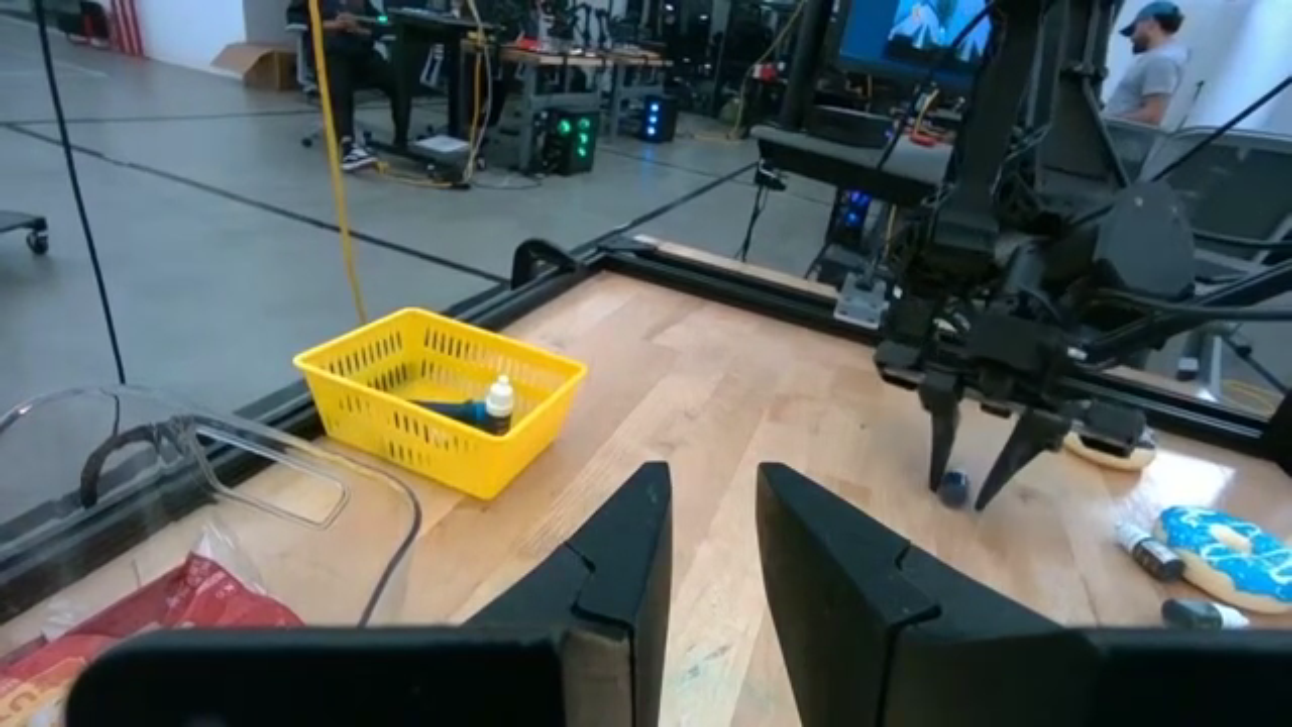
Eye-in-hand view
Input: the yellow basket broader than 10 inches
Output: no
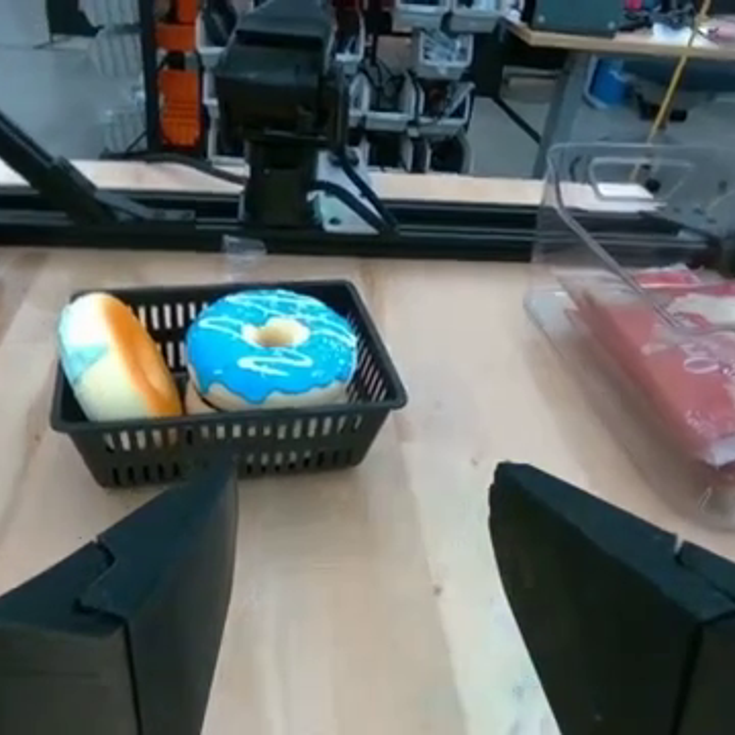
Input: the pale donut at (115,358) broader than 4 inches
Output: no
